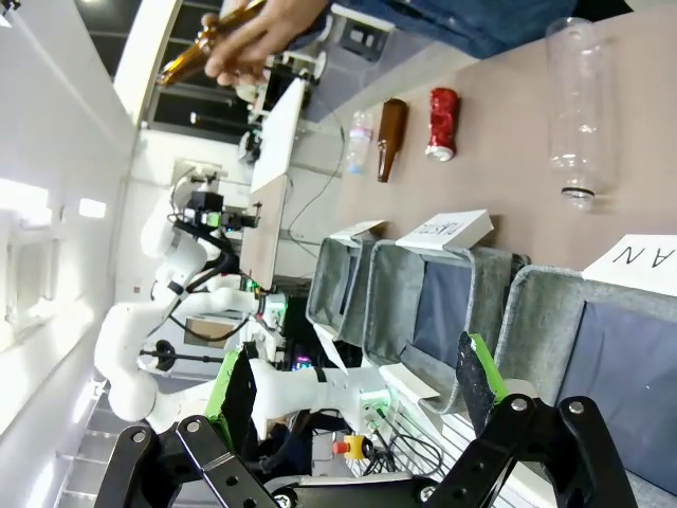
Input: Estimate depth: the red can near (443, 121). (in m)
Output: 0.645 metres.
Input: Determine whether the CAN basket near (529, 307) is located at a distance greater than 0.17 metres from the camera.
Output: Yes.
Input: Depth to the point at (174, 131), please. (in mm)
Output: 5169 millimetres.
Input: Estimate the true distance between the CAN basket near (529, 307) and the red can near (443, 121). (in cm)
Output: 39.6 centimetres.
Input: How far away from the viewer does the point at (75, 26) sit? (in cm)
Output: 212.2 centimetres.
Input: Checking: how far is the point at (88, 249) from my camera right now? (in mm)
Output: 3736 millimetres.
